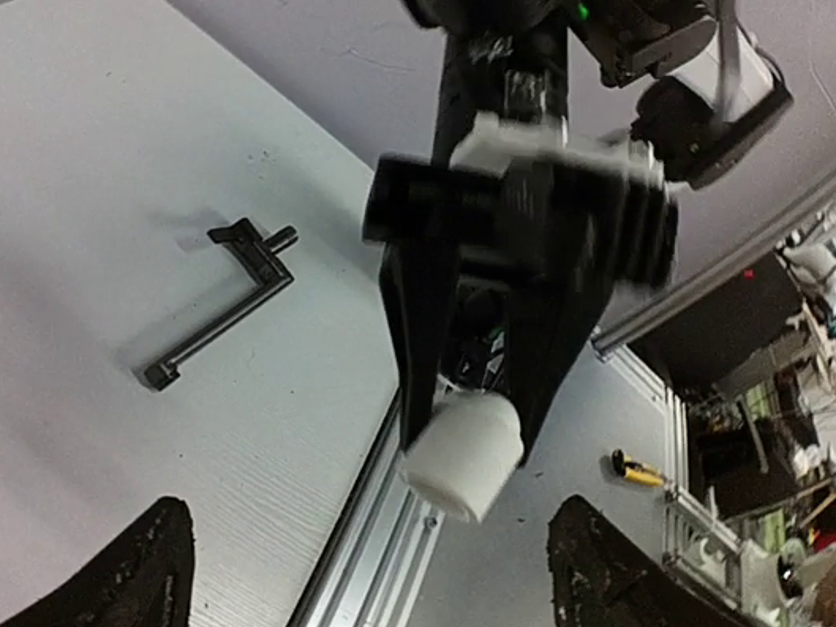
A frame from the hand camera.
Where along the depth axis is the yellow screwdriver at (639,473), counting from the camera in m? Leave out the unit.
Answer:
0.692
